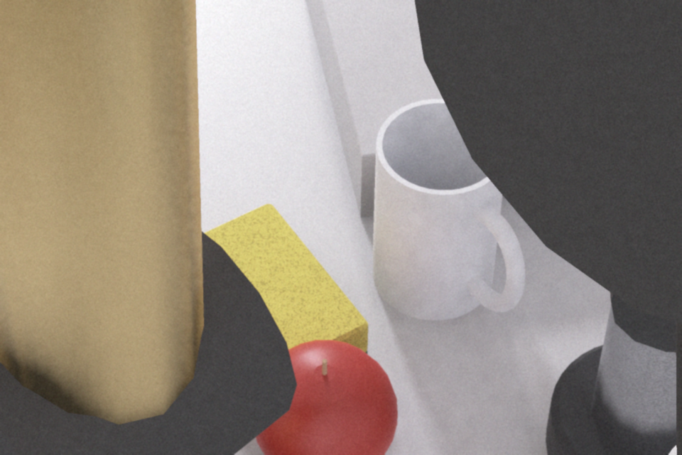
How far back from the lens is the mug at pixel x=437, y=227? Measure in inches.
That's 36.6 inches.
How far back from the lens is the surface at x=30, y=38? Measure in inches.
That's 20.6 inches.
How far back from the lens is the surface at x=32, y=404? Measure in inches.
That's 26.8 inches.
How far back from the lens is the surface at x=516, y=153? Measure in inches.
That's 14.6 inches.
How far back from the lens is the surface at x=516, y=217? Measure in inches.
That's 40.9 inches.
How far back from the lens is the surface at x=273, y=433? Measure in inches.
That's 34.7 inches.
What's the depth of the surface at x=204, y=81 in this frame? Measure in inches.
Roughly 43.8 inches.
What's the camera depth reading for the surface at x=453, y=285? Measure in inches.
Maybe 38.1 inches.
